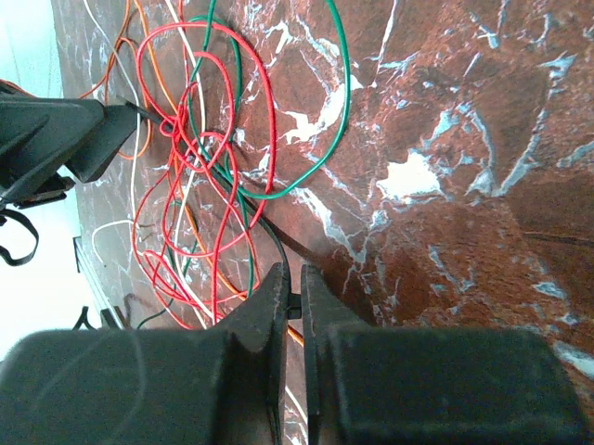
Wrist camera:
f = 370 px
Question: Less than 0.17 m between the lens and the spot at pixel 511,43?
Answer: yes

Question: So how far away from us is the spot at pixel 277,228 in this picture? A rough figure will do.
Answer: 0.17 m

Question: Between the spot at pixel 187,150 and the spot at pixel 528,85, which is nearer the lens?
Answer: the spot at pixel 528,85

Question: Distance, the spot at pixel 184,194 to the spot at pixel 238,302? A rough figure will do.
Answer: 0.08 m

Question: So how far away from us is the spot at pixel 184,194 in this picture? A rough figure will do.
Answer: 0.24 m

Question: From this vantage point, how far off is the spot at pixel 238,302? A rough figure will do.
Answer: 0.21 m

Question: The spot at pixel 475,260 is how far from the camera? A rough figure will do.
Answer: 0.10 m

Question: distance from the spot at pixel 187,150 to the spot at pixel 475,260? A rough figure will do.
Answer: 0.18 m

